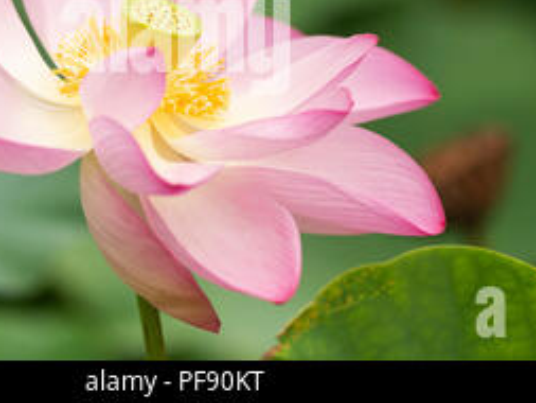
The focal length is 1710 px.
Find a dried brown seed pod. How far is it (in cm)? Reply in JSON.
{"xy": [471, 174], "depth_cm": 78.2}
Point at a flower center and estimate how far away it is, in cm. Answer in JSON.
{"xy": [164, 34], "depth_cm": 57.9}
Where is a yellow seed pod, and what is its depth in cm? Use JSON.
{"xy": [162, 26], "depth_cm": 57.7}
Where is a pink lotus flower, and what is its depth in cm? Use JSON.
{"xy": [145, 100], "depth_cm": 53.0}
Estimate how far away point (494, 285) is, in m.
0.53
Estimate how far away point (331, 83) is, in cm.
53.7
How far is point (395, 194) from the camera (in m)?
0.53
